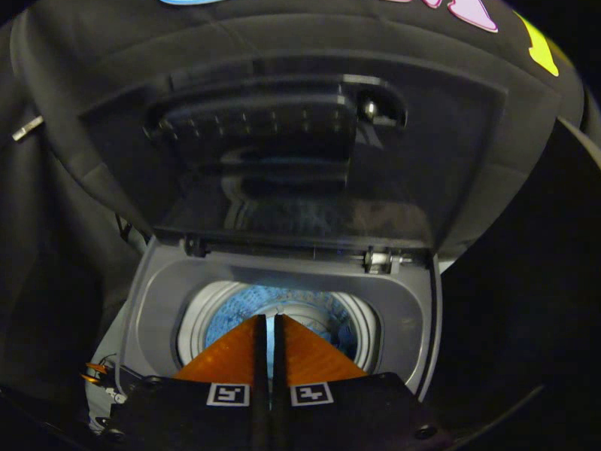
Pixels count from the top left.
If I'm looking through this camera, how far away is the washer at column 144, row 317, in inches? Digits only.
10.0
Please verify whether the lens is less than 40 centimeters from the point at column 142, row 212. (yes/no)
yes
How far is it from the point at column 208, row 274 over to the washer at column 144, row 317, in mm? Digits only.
118
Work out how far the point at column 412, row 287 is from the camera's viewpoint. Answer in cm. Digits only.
24.0
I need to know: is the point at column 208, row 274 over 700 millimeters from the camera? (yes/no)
no
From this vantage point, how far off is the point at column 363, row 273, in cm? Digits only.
25.8
